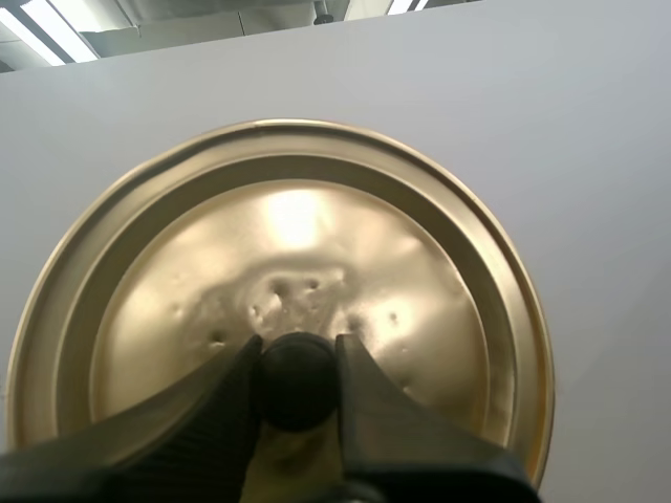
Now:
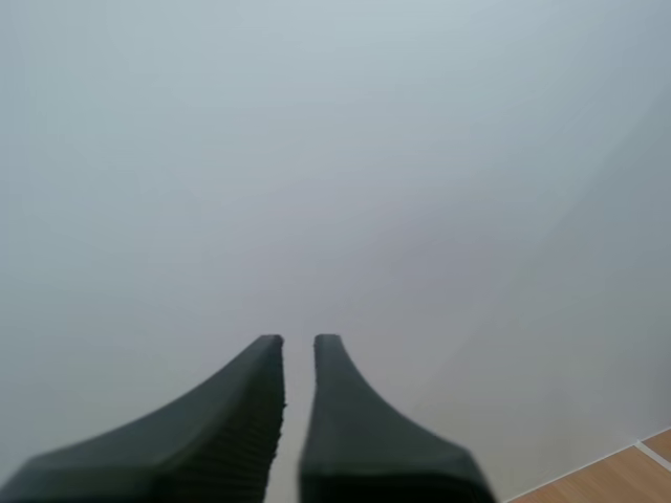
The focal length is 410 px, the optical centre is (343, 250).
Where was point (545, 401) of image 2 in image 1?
out of view
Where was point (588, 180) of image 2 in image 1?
[618, 323]
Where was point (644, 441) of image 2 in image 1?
out of view
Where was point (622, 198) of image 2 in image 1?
[654, 339]
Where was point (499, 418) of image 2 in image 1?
out of view
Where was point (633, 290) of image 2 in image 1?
out of view
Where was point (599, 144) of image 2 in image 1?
[624, 289]
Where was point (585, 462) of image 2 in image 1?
out of view
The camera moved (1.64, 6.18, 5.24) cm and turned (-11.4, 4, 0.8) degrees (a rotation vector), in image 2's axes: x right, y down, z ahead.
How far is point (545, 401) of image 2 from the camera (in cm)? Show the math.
Same point in image 1: out of view, so can't triangulate
Depth ≈ 51.7 cm
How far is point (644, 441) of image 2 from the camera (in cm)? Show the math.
Same point in image 1: out of view, so can't triangulate
Depth ≈ 57.8 cm
